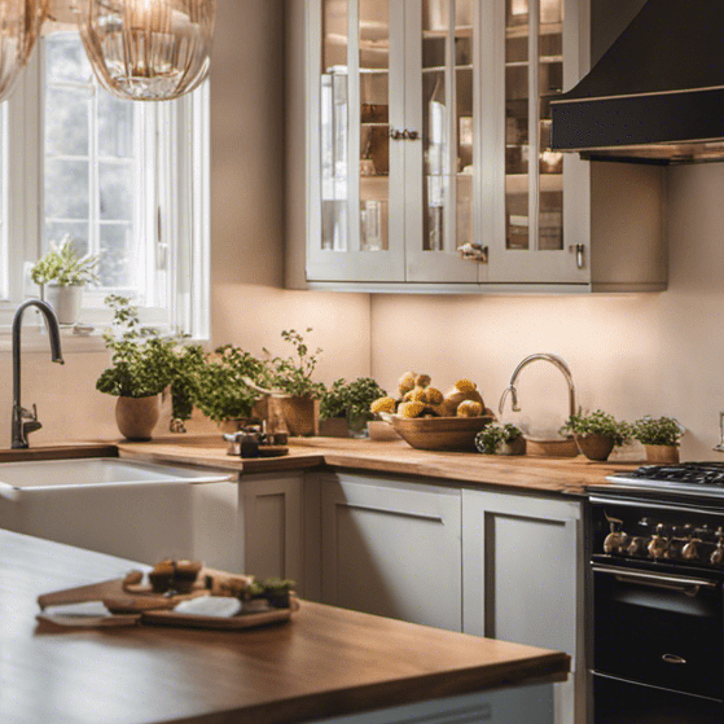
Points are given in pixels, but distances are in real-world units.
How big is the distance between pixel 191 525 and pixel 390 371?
1335 millimetres

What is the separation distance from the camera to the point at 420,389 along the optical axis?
5.20m

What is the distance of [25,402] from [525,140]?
1.82 metres

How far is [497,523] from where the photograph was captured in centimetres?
452

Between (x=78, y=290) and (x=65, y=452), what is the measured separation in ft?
1.75

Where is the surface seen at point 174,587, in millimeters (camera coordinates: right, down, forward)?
(-317, 382, 2801)

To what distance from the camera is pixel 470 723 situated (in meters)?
2.36

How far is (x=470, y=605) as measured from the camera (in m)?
4.60

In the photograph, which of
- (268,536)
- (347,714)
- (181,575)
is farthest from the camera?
(268,536)

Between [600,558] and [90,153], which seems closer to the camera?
[600,558]

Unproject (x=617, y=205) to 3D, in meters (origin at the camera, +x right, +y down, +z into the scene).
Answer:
(0.75, -0.46, 4.74)

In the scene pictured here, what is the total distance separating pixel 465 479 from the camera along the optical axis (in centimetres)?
457

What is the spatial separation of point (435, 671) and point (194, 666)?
13.4 inches

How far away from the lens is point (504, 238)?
4913 millimetres

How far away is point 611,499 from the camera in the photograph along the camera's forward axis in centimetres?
419

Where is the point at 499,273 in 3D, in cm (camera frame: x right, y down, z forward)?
(42, -27, 493)

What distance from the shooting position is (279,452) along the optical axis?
16.6ft

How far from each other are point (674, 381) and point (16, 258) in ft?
7.03

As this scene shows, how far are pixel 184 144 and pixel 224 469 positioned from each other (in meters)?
1.33

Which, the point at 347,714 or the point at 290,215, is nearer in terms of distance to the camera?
the point at 347,714

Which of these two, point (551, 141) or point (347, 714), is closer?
point (347, 714)

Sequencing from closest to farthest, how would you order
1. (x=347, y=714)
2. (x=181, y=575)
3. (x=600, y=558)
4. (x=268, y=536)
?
(x=347, y=714)
(x=181, y=575)
(x=600, y=558)
(x=268, y=536)

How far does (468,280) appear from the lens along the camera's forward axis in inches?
198
